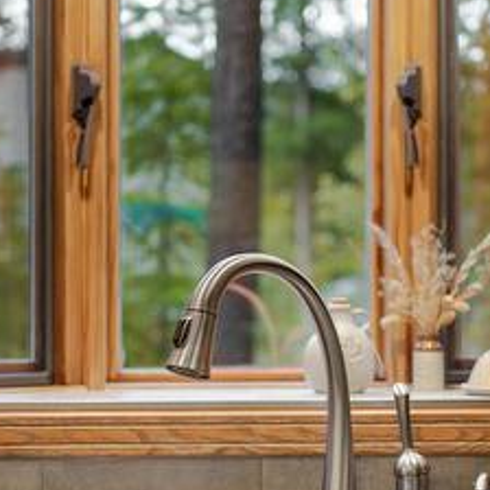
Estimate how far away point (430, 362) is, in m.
2.078
